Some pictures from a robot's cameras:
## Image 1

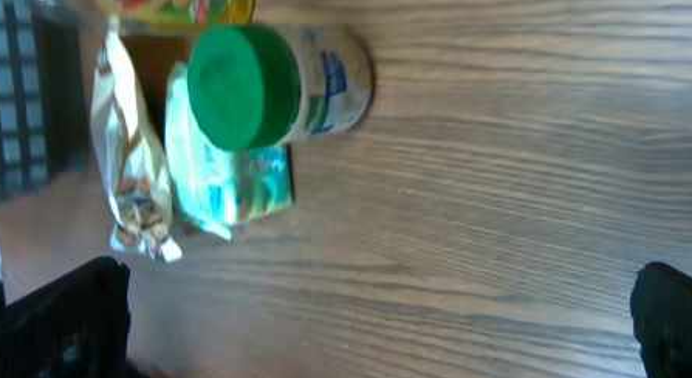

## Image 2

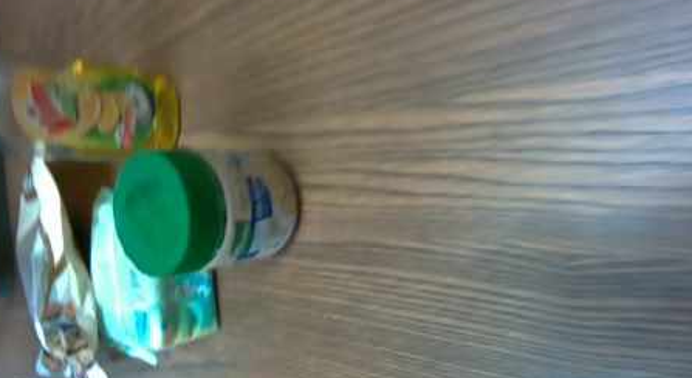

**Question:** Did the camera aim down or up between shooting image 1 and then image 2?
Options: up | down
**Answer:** up

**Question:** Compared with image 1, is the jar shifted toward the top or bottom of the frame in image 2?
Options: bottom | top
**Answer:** bottom

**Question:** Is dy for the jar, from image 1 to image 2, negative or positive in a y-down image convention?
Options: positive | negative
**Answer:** positive

